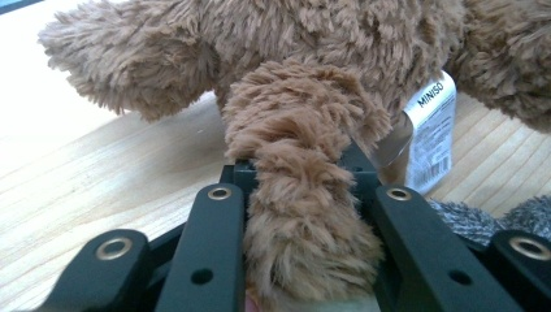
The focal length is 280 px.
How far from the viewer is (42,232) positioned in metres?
0.17

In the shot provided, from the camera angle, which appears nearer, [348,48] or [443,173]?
[348,48]

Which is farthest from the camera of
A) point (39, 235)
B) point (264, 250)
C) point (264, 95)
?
point (39, 235)

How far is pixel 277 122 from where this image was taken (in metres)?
0.09

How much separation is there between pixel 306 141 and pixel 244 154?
0.02 m

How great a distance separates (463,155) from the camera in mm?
198

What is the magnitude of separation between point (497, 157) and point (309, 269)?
196 mm

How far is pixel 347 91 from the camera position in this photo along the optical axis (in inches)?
4.11

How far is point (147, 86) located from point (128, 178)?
0.08 m

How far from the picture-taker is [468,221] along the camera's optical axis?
13.3 cm

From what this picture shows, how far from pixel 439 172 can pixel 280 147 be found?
0.14 m

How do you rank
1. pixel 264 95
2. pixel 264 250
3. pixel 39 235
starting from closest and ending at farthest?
pixel 264 250
pixel 264 95
pixel 39 235

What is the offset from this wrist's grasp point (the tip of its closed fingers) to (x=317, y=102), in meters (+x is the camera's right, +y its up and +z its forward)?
(0.009, 0.014, -0.013)

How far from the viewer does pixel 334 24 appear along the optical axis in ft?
0.35

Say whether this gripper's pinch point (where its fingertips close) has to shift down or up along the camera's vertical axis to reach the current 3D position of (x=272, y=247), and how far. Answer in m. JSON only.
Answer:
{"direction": "down", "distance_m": 0.027}

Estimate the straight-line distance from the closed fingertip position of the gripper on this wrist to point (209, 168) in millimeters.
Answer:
100

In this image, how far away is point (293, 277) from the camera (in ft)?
0.23

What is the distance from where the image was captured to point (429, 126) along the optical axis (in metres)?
0.15

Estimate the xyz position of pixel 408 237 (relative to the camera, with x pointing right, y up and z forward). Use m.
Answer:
(0.028, -0.017, 0.060)

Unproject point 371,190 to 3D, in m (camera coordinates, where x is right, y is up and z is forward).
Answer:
(0.028, -0.010, 0.083)

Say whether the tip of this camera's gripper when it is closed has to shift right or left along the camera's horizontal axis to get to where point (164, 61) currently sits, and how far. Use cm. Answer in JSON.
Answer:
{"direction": "left", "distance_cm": 5.5}

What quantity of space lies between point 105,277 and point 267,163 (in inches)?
1.78

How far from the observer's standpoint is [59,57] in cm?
12.7

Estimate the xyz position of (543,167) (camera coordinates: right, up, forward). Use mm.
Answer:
(185, -7, 193)

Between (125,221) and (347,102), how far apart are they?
153mm

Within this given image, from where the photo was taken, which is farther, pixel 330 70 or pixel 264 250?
pixel 330 70

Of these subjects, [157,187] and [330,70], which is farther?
[157,187]
